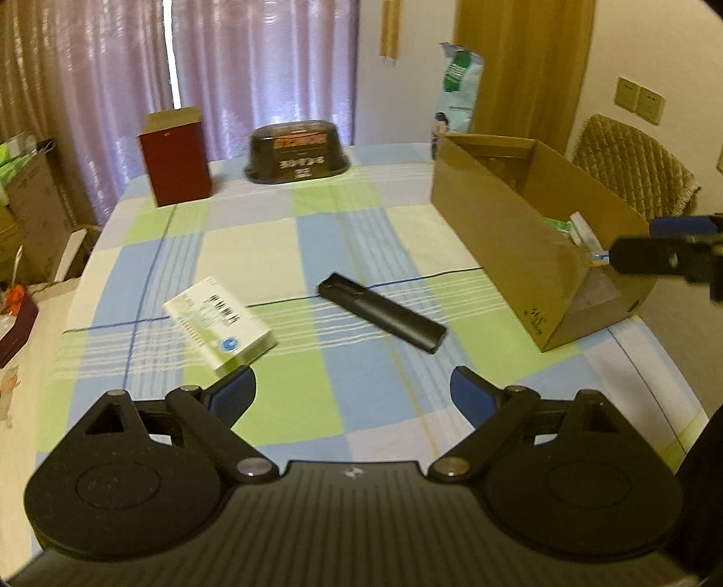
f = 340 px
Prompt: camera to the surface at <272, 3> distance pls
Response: Approximately 1002 mm.

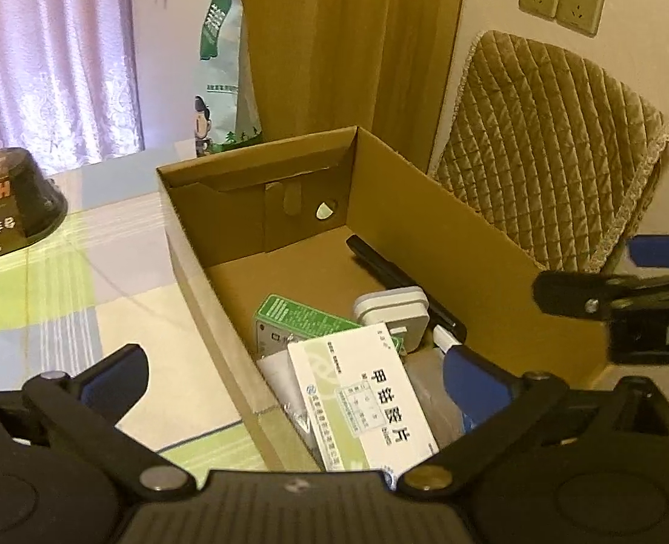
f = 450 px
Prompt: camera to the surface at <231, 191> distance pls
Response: Approximately 410 mm.

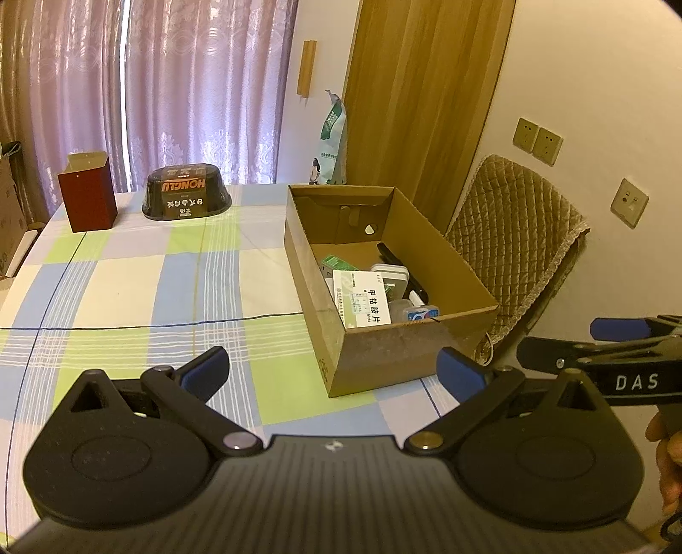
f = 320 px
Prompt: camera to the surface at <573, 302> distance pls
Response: Approximately 663 mm.

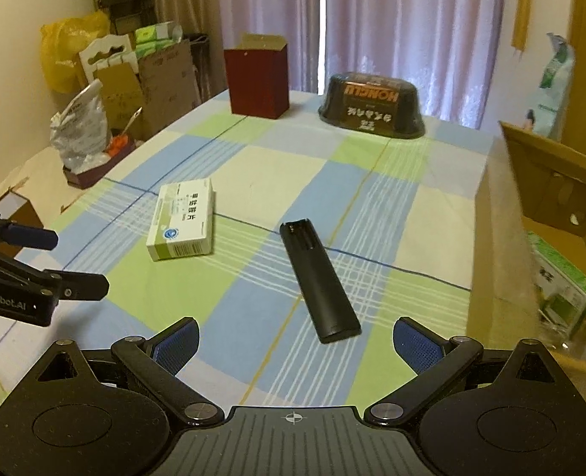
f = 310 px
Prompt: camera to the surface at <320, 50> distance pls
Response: Approximately 1348 mm.

